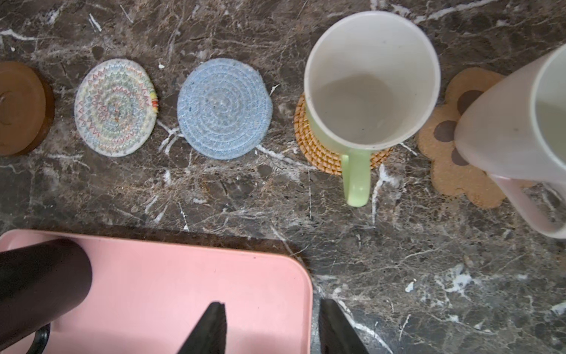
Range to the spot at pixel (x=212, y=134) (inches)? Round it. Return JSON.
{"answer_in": 11}
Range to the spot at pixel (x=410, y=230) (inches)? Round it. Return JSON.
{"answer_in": 10}
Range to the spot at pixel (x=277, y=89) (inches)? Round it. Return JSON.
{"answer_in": 11}
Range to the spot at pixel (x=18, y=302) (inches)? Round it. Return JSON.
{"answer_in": 8}
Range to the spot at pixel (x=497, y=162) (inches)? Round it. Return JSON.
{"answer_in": 8}
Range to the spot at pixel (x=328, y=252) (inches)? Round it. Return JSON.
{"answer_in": 11}
